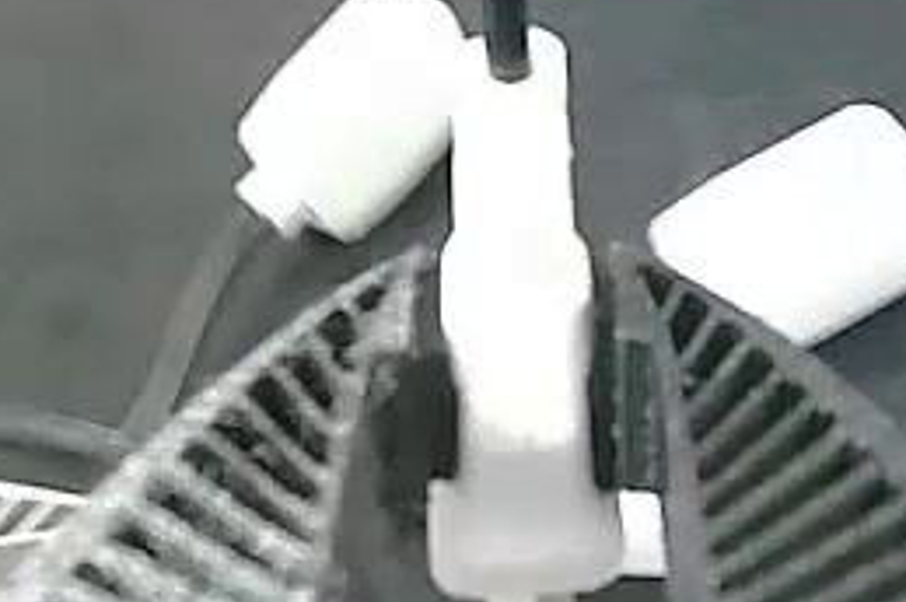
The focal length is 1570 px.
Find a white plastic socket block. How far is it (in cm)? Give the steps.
Pixel: (809, 236)
Endpoints: (766, 150), (862, 318)
Size in the image = sqrt((862 - 766)**2 + (318 - 150)**2) = 193 px
Actual size ~ 3.6 cm
Distance = focal length * actual size / size in the image = 1570 * 3.6 / 193 = 29.3 cm
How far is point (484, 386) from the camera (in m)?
0.122
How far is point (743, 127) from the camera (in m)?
0.325
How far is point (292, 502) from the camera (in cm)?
9.9
